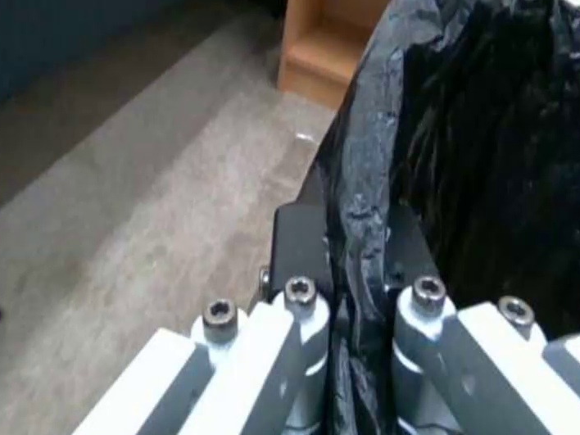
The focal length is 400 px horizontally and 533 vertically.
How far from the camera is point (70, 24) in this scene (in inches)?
16.49

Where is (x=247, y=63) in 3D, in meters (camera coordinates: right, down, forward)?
(-0.099, -0.275, 0.946)

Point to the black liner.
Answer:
(548,151)

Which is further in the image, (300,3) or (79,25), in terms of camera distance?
(300,3)

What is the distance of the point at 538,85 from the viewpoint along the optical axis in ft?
0.574

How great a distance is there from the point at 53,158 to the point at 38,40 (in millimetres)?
279

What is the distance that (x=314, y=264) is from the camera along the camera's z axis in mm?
107

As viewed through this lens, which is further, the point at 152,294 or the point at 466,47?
the point at 152,294

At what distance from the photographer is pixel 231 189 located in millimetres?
657

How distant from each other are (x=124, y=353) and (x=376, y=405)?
42.3cm

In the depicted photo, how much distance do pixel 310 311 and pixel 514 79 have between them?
0.456 feet

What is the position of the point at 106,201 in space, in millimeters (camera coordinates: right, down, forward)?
(-269, -18, 593)

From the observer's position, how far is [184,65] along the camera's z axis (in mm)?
885

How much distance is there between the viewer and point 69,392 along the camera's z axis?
1.381ft

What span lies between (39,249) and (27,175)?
0.420ft

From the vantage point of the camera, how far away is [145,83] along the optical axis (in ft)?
2.652

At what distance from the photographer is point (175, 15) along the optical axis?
103.8 centimetres

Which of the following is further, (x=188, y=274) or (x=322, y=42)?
(x=322, y=42)
